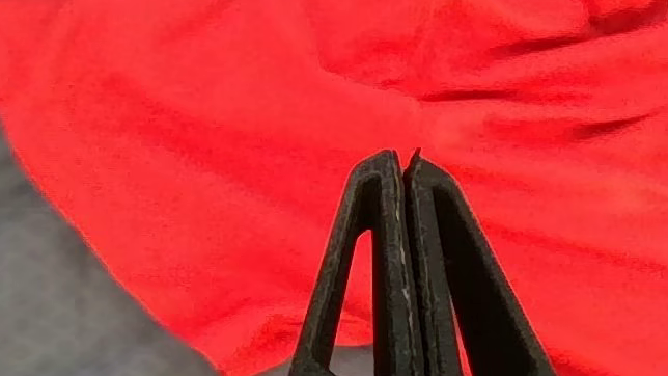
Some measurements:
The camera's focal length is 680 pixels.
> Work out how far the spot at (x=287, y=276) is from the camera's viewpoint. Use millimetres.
Around 223 mm.
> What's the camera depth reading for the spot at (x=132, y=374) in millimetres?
Around 215 mm.
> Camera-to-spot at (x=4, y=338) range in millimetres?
Around 207 mm.
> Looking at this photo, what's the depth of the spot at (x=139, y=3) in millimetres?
Around 223 mm.
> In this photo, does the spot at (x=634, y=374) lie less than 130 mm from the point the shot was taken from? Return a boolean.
False
